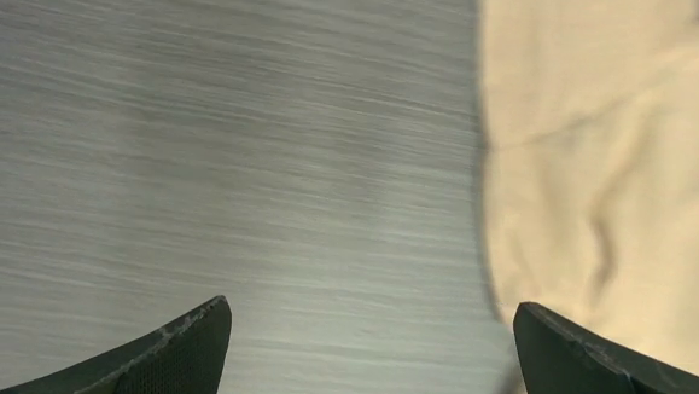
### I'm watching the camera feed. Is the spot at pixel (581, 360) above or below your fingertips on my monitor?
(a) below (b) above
a

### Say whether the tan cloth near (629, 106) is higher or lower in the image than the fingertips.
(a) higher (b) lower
a

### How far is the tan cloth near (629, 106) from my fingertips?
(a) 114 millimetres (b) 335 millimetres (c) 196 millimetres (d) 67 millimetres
b

